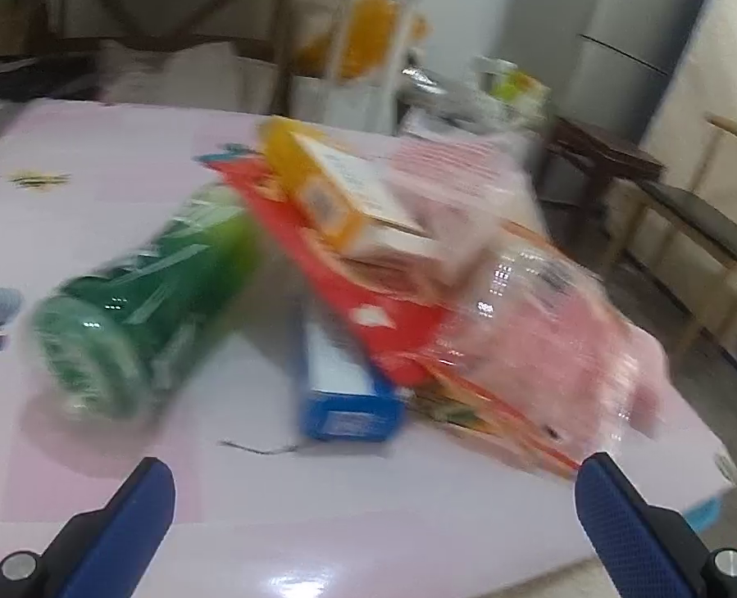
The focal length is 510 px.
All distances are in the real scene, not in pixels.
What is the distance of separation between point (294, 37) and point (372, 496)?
1977mm

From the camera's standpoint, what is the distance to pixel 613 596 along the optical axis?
8.19 inches

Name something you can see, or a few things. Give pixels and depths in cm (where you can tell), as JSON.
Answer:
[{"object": "red carton", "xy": [357, 284], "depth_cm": 26.7}, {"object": "green plastic bottle", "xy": [143, 314], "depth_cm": 19.7}, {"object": "wooden chair", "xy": [717, 212], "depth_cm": 124.5}, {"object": "clear crinkled bag", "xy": [545, 335]}, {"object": "yellow-and-white box", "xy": [350, 196], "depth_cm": 27.8}, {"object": "blue box", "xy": [345, 387], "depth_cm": 22.3}]

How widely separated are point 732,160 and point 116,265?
185.2cm

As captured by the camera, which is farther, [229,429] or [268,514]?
[229,429]

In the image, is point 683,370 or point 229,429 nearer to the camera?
point 229,429

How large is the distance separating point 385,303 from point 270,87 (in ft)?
4.204

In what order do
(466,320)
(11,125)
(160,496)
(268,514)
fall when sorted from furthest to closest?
1. (11,125)
2. (466,320)
3. (268,514)
4. (160,496)

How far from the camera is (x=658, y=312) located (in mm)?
1511

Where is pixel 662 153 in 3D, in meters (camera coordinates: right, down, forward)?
(1.145, -0.584, 1.673)

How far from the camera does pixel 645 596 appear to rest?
0.221 feet

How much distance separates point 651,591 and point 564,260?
260 mm

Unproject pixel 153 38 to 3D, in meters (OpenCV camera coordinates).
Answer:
(-0.707, -0.867, 1.397)

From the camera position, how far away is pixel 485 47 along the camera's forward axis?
84.26 inches

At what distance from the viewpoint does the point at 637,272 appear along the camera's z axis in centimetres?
171.8

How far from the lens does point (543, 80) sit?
1813mm

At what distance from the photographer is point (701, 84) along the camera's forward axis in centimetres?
148.4

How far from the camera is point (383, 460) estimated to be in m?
0.236
